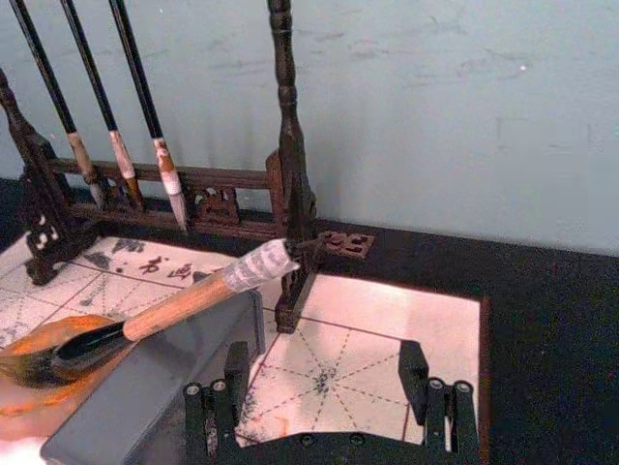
How far away does the point at (510, 236) sit from the point where this was shot (m)?
Answer:
0.361
0.1 m: is the point at (420, 410) farther than that from the camera? Answer yes or no.
Answer:
Yes
Based on this photo, what's the distance between the point at (386, 407) and the point at (148, 100) (m)?
Answer:
0.255
From where the camera sits, does the point at (321, 418) lie nearer than the point at (162, 258)? Answer yes or no.
Answer:
Yes
What distance is the point at (264, 214) from the camera at (m)?
Answer:
0.438
In this picture, how far from the camera is the point at (148, 100) (m)?
Answer:
0.260
